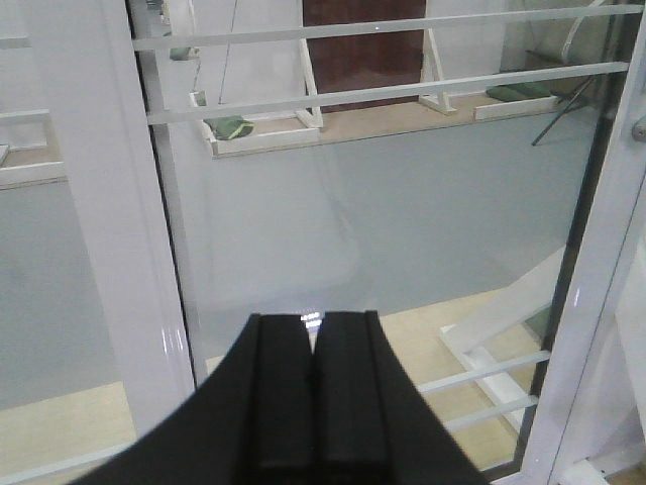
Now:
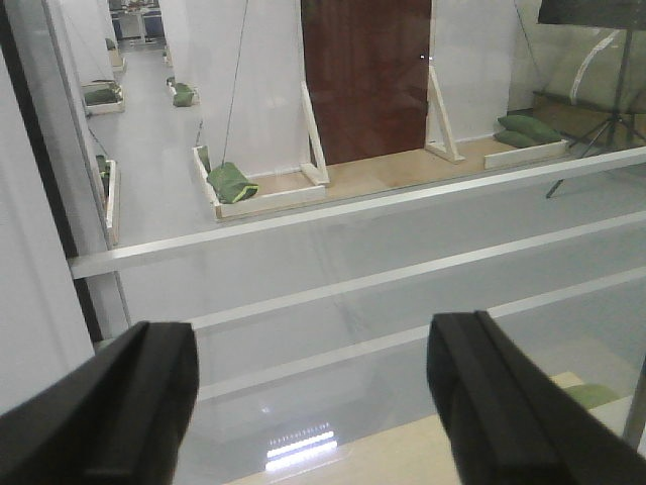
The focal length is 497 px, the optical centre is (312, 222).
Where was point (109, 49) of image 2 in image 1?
out of view
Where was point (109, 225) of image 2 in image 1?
out of view
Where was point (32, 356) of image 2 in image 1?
[83, 32]
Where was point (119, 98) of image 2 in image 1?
out of view
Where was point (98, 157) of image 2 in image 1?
out of view
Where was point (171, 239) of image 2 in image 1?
out of view
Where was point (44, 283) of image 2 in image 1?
out of view
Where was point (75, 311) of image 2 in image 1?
out of view
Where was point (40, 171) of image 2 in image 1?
out of view
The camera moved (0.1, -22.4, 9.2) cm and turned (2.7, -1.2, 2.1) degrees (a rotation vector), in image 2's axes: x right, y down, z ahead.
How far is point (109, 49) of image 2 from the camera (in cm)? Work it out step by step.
Same point in image 1: out of view, so can't triangulate
Depth: about 34.0 cm
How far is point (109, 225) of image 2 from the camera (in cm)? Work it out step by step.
Same point in image 1: out of view, so can't triangulate
Depth: about 34.6 cm
